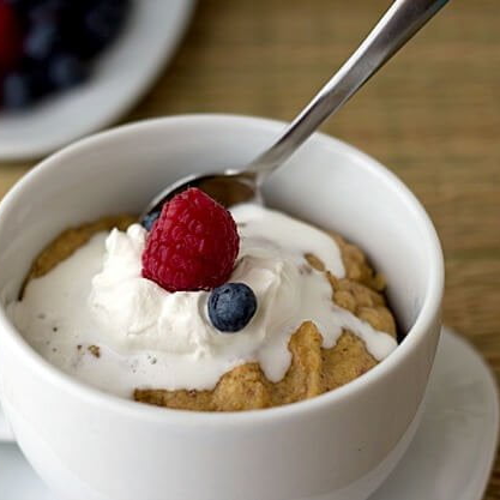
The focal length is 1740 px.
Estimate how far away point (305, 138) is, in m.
0.42
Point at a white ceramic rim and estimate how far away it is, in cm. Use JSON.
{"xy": [204, 416], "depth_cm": 34.7}
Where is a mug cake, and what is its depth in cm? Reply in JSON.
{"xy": [205, 307], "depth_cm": 38.2}
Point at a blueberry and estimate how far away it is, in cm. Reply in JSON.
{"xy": [232, 306], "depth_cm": 37.3}
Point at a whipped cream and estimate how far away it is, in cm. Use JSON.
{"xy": [180, 319], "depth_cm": 37.8}
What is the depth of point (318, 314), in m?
0.39
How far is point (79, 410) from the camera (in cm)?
35.5
